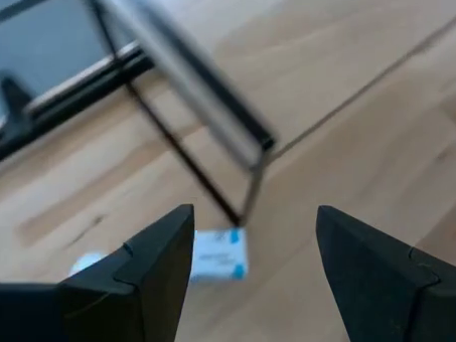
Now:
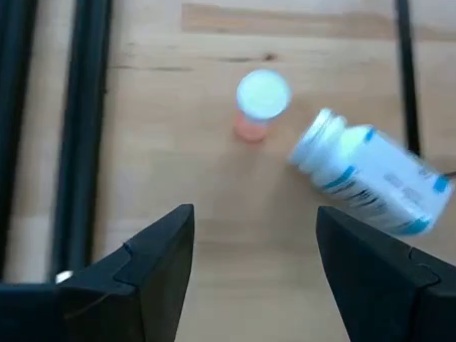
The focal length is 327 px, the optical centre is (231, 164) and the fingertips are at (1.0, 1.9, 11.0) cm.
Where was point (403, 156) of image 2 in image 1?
[203, 237]
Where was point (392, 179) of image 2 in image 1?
[204, 258]
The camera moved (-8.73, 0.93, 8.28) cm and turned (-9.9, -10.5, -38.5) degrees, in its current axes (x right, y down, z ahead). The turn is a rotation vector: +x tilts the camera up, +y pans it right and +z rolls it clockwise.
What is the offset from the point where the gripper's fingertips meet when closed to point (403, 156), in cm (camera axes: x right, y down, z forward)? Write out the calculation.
In image 1: (203, 237)
Lens distortion: small
With the camera's turn undone = (203, 237) rotated by (9.9, 10.5, 38.5) degrees = (239, 170)
Parallax in x = 239 - 403 = -164 px
Pixels from centre = 239 - 231 = 8 px
Depth = (focal length * move right - pixels from centre * move ahead) / parallax = (327 * (-8.73) - 8 * 8.28) / (-164) = (-2854.71 - 66.24) / (-164) = -2920.95 / (-164) = 17.8 cm
Right of the camera = (x - centre x) * depth / focal length = (403 - 231) * 17.8 / 327 = 9.4 cm
Down from the camera = (y - centre y) * depth / focal length = (156 - 164) * 17.8 / 327 = -0.4 cm
From the fingertips = (right, down, depth) - fingertips = (9.4, -0.4, 17.8) - (1.0, 1.9, 11.0) = (8.4, -2.3, 6.8) cm
Between the fingers? no
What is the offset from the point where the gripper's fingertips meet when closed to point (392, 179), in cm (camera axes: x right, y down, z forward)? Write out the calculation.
In image 1: (204, 258)
Lens distortion: small
With the camera's turn undone = (204, 258) rotated by (9.9, 10.5, 38.5) degrees = (227, 186)
Parallax in x = 227 - 392 = -165 px
Pixels from centre = 227 - 231 = -4 px
Depth = (focal length * move right - pixels from centre * move ahead) / parallax = (327 * (-8.73) - (-4) * 8.28) / (-165) = (-2854.71 - (-33.12)) / (-165) = -2821.59 / (-165) = 17.1 cm
Right of the camera = (x - centre x) * depth / focal length = (392 - 231) * 17.1 / 327 = 8.4 cm
Down from the camera = (y - centre y) * depth / focal length = (179 - 164) * 17.1 / 327 = 0.8 cm
From the fingertips = (right, down, depth) - fingertips = (8.4, 0.8, 17.1) - (1.0, 1.9, 11.0) = (7.4, -1.1, 6.1) cm
Between the fingers? no
